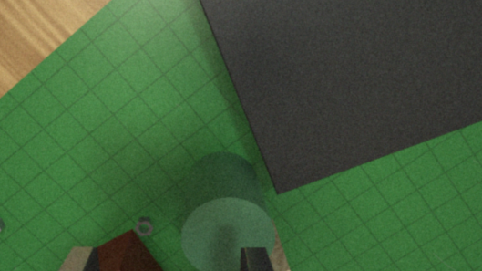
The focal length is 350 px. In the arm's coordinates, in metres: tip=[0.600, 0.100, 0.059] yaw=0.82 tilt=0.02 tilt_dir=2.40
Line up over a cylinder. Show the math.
Cylinder: pixel (223, 214)
Where the gripper would land: (183, 149)
Error right in the image ≈ 0.020 m
Error up in the image ≈ -0.010 m
Image right, in the arm's axes = (cos(yaw), sin(yaw)) = (cos(0.82), sin(0.82)) = (0.682, 0.731)
Image up, in the arm's axes = (-sin(yaw), cos(yaw)) = (-0.731, 0.682)
Move = error right × image right + error up × image up = 0.020 × (0.682, 0.731) + (-0.010) × (-0.731, 0.682) = (0.021, 0.008) m
New position = tip + move = (0.600, 0.100) + (0.021, 0.008) = (0.621, 0.108) m
Length of the move = √(0.021² + 0.008²) = 0.022 m
Lined up before the move (within 0.02 m)? 0.022 ≥ 0.02, so no
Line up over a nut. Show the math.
Nut: pixel (144, 222)
Where the gripper would land: (183, 149)
Error right in the image ≈ -0.023 m
Error up in the image ≈ -0.044 m
Image right, in the arm's axes = (cos(yaw), sin(yaw)) = (cos(0.82), sin(0.82)) = (0.682, 0.731)
Image up, in the arm's axes = (-sin(yaw), cos(yaw)) = (-0.731, 0.682)
Move = error right × image right + error up × image up = -0.023 × (0.682, 0.731) + (-0.044) × (-0.731, 0.682) = (0.016, -0.047) m
New position = tip + move = (0.600, 0.100) + (0.016, -0.047) = (0.616, 0.053) m
Length of the move = √(0.016² + (-0.047)²) = 0.050 m
Lined up before the move (within 0.02 m)? 0.050 ≥ 0.02, so no
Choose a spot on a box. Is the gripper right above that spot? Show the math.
Box: pixel (335, 28)
Where the gripper would land: (183, 149)
Error right in the image ≈ 0.068 m
Error up in the image ≈ 0.068 m
Image right, in the arm's axes = (cos(yaw), sin(yaw)) = (cos(0.82), sin(0.82)) = (0.682, 0.731)
Image up, in the arm's axes = (-sin(yaw), cos(yaw)) = (-0.731, 0.682)
Move = error right × image right + error up × image up = 0.068 × (0.682, 0.731) + 0.068 × (-0.731, 0.682) = (-0.003, 0.096) m
New position = tip + move = (0.600, 0.100) + (-0.003, 0.096) = (0.597, 0.196) m
Length of the move = √((-0.003)² + 0.096²) = 0.096 m
Lined up (within 0.02 m)? 0.096 ≥ 0.02, so no
